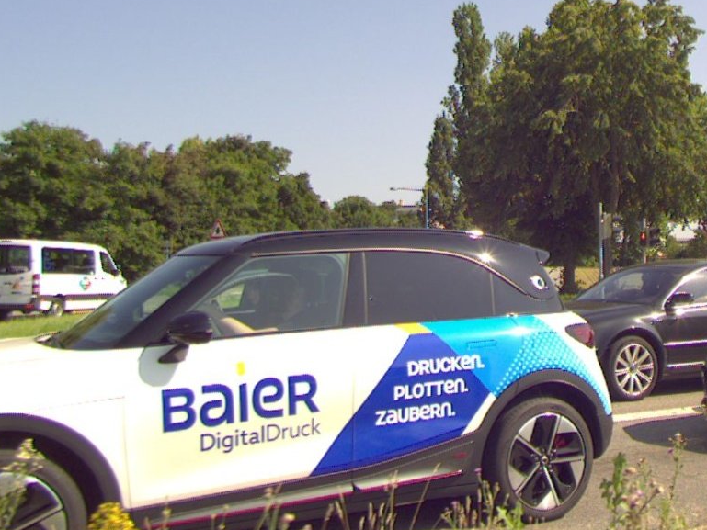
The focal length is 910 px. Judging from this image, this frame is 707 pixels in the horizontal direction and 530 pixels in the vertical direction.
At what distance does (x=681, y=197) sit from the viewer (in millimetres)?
38568

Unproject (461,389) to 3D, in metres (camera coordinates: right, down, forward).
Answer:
(0.59, 0.64, 4.85)

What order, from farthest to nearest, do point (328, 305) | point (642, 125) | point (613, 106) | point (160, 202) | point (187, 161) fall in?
point (187, 161), point (160, 202), point (642, 125), point (613, 106), point (328, 305)

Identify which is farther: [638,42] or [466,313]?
[638,42]

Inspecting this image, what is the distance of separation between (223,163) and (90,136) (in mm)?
10669

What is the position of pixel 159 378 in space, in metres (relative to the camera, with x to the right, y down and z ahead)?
(-0.85, 0.49, 4.31)

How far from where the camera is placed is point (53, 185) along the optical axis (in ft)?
233

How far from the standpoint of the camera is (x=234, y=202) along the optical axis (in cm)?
8091

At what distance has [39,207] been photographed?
229 ft

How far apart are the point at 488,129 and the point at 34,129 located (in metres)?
42.9

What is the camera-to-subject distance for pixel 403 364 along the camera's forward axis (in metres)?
4.74

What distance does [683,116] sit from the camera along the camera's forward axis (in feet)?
114

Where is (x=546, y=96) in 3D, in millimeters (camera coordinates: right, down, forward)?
(8431, -7024, 38427)

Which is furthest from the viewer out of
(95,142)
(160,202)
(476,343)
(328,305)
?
(160,202)

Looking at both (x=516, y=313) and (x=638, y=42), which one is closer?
(x=516, y=313)

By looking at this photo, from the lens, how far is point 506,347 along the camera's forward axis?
5015 mm

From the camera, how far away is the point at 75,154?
7405 centimetres

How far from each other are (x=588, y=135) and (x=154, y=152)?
46370 mm

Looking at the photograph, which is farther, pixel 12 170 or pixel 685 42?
pixel 12 170

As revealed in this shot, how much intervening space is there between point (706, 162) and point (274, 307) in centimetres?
3557

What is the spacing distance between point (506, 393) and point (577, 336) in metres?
0.58

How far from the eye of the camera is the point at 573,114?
35.7m

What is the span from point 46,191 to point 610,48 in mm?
48897
